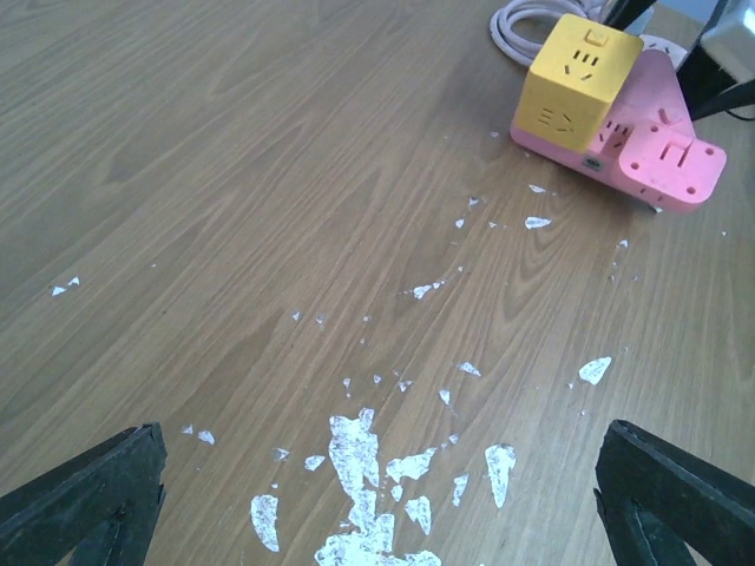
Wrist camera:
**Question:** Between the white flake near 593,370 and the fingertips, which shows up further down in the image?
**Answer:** The fingertips

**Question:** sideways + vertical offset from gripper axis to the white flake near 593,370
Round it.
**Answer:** 14 cm right / 11 cm down

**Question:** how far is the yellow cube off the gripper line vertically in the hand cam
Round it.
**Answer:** 7 cm up

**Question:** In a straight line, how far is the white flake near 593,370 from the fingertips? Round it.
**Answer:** Approximately 25 cm

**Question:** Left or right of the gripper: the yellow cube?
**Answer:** Right

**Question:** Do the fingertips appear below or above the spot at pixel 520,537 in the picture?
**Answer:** Above

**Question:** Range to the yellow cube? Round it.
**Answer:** Approximately 31 cm

